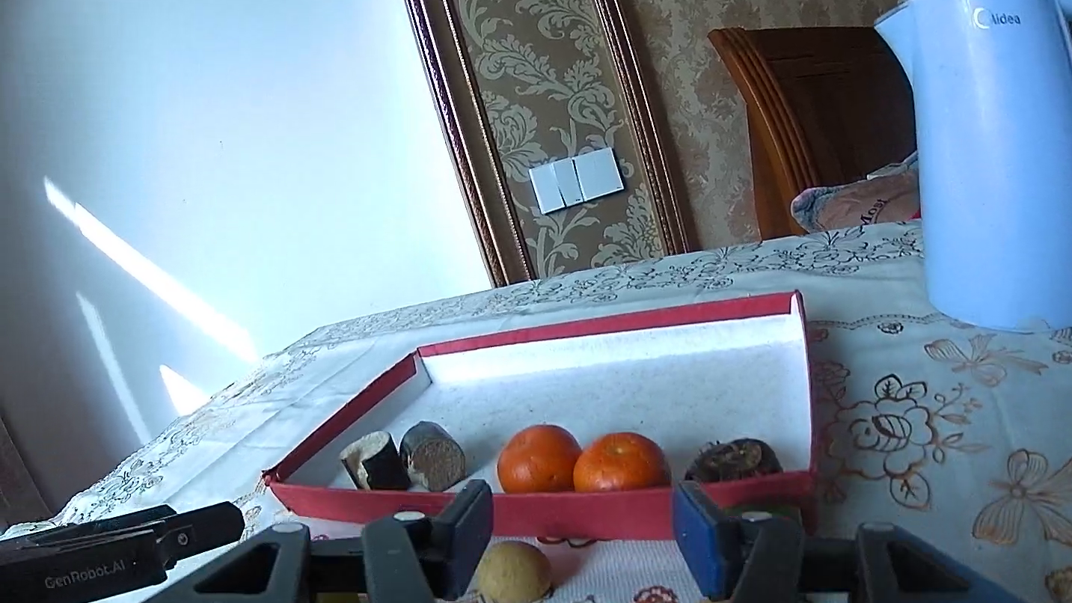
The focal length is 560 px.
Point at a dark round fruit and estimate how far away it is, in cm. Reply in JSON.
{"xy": [734, 462], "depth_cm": 22.4}
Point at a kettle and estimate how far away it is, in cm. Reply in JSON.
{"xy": [1018, 167], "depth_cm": 25.2}
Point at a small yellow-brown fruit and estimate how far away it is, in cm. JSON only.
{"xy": [515, 572], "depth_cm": 20.8}
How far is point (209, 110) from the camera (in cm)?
82.2
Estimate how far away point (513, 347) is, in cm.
43.5
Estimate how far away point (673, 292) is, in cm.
52.6
